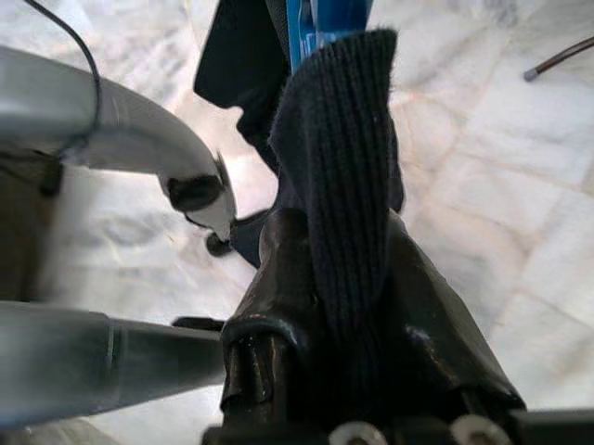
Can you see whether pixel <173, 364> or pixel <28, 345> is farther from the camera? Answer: pixel <173, 364>
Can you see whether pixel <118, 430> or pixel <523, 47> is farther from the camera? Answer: pixel <523, 47>
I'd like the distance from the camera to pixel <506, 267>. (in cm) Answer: 79.3
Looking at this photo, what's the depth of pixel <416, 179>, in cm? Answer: 89.2
